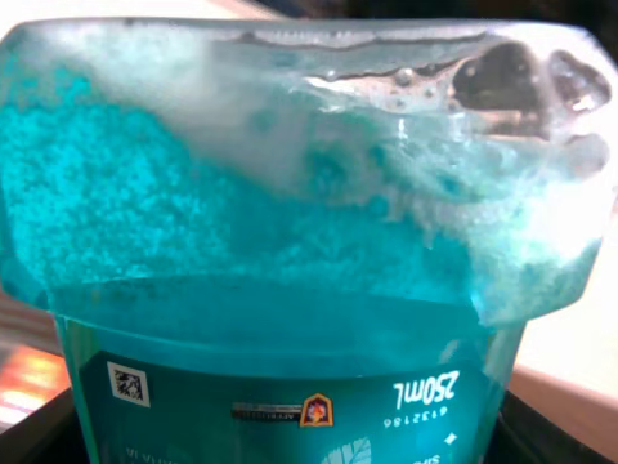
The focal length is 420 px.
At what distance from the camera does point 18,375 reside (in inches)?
16.01

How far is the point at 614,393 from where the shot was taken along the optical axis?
88.0 cm

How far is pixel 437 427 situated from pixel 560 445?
0.019m

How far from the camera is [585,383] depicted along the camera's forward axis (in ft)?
2.839

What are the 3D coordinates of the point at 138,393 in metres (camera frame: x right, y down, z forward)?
(-0.023, 0.022, 0.055)

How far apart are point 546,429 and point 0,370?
1.637ft

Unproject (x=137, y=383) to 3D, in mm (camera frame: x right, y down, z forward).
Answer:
(-23, 21, 55)

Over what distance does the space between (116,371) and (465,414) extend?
49 millimetres

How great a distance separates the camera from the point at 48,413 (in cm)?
6.6

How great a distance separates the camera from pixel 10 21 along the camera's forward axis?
48.9cm

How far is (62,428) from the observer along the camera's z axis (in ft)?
0.211

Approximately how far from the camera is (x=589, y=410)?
0.854m

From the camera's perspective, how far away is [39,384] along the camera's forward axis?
1.351ft

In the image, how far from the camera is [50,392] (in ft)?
1.352

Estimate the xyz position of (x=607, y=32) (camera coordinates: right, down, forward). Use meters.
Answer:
(0.345, -0.231, 0.511)
